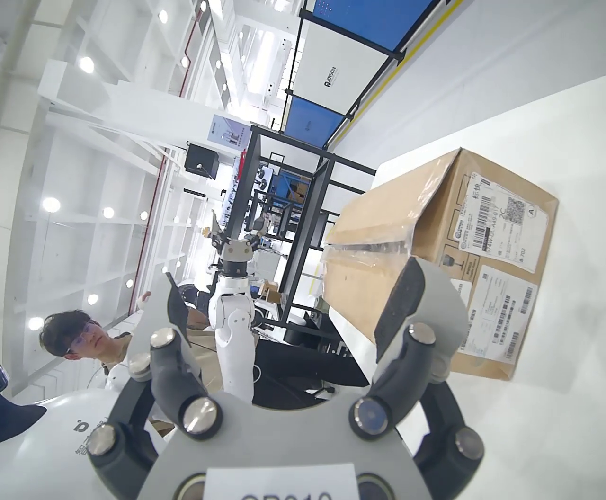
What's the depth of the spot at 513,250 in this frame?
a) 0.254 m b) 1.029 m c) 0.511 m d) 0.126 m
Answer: a
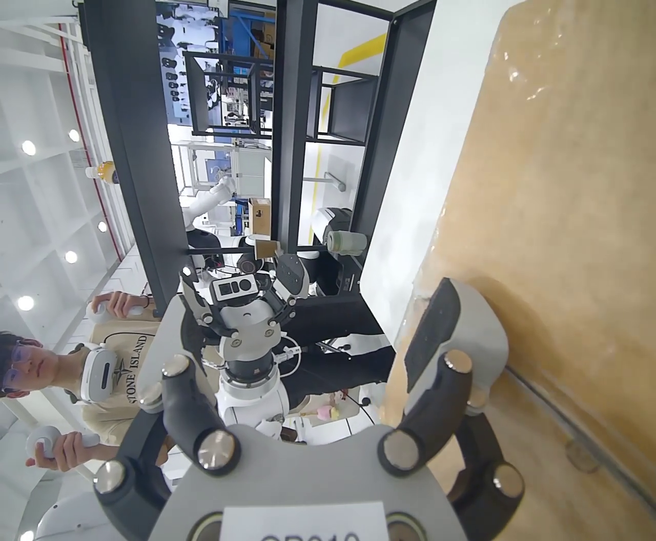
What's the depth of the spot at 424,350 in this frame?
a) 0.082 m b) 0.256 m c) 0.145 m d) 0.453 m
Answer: a
